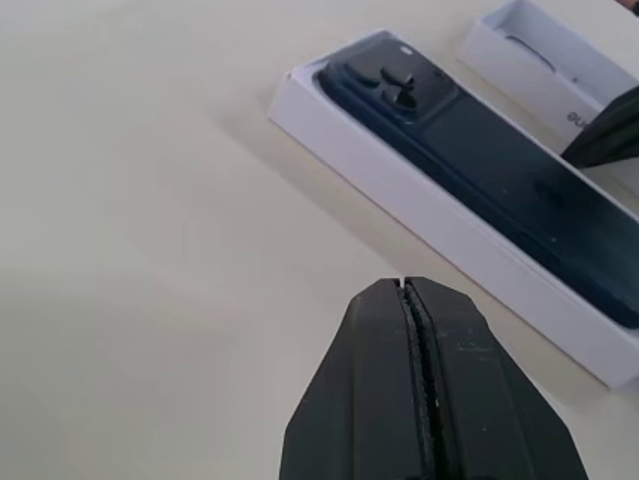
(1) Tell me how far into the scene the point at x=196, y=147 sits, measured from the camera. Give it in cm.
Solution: 21.6 centimeters.
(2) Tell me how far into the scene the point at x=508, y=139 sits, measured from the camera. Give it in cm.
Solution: 25.7 centimeters.
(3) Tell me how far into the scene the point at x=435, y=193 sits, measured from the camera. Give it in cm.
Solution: 22.1 centimeters.
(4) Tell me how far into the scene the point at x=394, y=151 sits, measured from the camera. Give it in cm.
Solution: 22.5 centimeters.
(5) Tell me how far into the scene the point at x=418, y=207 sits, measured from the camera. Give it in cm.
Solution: 22.6 centimeters.
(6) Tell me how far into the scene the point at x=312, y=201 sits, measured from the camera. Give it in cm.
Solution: 22.2 centimeters.
